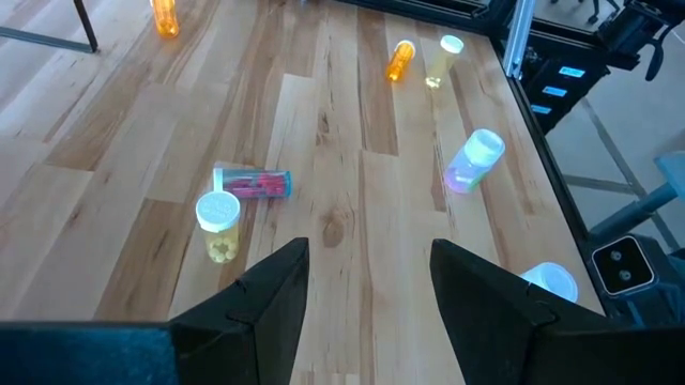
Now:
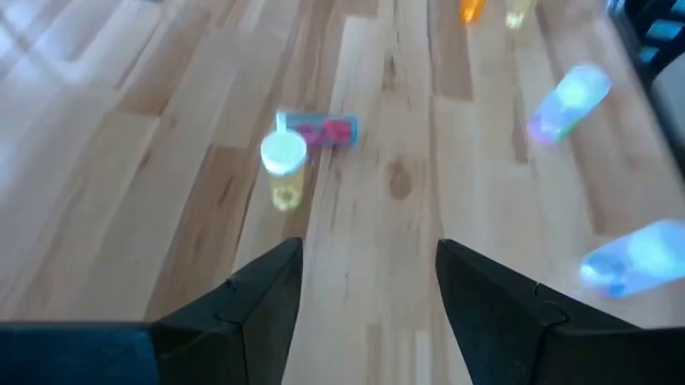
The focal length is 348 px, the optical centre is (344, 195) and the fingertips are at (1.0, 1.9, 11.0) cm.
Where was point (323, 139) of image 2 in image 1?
[259, 193]
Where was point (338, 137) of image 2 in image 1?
[273, 191]
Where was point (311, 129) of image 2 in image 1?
[248, 184]
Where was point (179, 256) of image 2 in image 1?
[109, 313]
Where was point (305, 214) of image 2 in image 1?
[241, 265]
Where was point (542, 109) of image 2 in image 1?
[455, 163]
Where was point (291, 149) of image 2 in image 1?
[226, 207]
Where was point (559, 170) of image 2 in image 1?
[471, 216]
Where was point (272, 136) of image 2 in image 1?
[208, 194]
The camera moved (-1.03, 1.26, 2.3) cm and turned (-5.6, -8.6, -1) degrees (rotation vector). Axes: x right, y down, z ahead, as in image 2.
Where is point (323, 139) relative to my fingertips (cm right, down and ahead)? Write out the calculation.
In image 1: (259, 193)
Lens distortion: small
With the camera's turn undone = (259, 193) rotated by (5.6, 8.6, 1) degrees = (313, 158)
Disparity in y = 158 - 139 = 19 px
Pixels from centre = 158 - 195 = -37 px
Depth = (focal length * move down - pixels from centre * move ahead) / disparity = (348 * 1.26 - (-37) * 2.3) / 19 = (438.48 - (-85.1)) / 19 = 523.58 / 19 = 27.6 cm
Right of the camera = (x - centre x) * depth / focal length = (323 - 344) * 27.6 / 348 = -1.7 cm
Down from the camera = (y - centre y) * depth / focal length = (139 - 195) * 27.6 / 348 = -4.4 cm
Offset = (right, down, depth) - fingertips = (-1.7, -4.4, 27.6) - (1.0, 1.9, 11.0) = (-2.7, -6.3, 16.6) cm
Is that point where the fingertips would close? no
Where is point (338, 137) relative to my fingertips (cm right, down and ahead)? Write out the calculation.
In image 1: (273, 191)
Lens distortion: small
With the camera's turn undone = (273, 191) rotated by (5.6, 8.6, 1) degrees = (326, 156)
Disparity in y = 156 - 137 = 19 px
Pixels from centre = 156 - 195 = -39 px
Depth = (focal length * move down - pixels from centre * move ahead) / disparity = (348 * 1.26 - (-39) * 2.3) / 19 = (438.48 - (-89.7)) / 19 = 528.18 / 19 = 27.8 cm
Right of the camera = (x - centre x) * depth / focal length = (338 - 344) * 27.8 / 348 = -0.5 cm
Down from the camera = (y - centre y) * depth / focal length = (137 - 195) * 27.8 / 348 = -4.6 cm
Offset = (right, down, depth) - fingertips = (-0.5, -4.6, 27.8) - (1.0, 1.9, 11.0) = (-1.5, -6.5, 16.8) cm
Is that point where the fingertips would close? no
